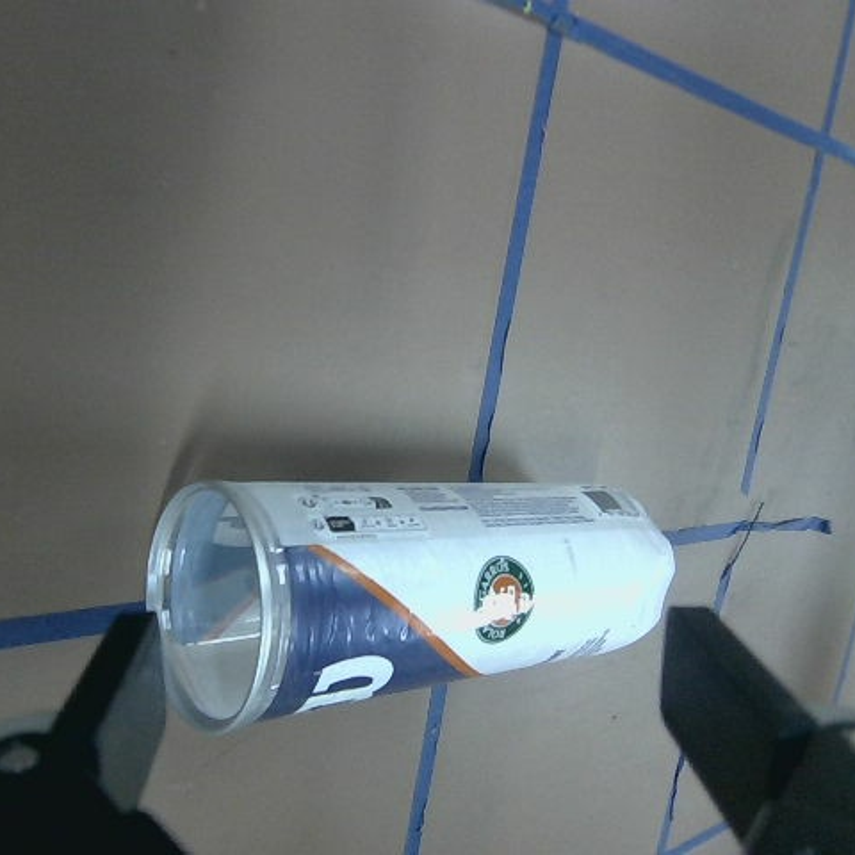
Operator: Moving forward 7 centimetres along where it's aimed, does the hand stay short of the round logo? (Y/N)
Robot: Y.
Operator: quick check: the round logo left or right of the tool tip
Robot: Right.
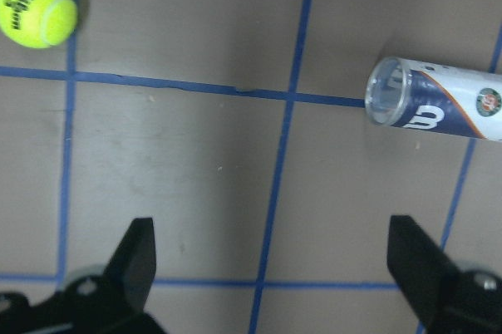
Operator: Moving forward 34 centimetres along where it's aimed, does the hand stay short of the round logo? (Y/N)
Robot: N.
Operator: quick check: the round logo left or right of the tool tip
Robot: Right.
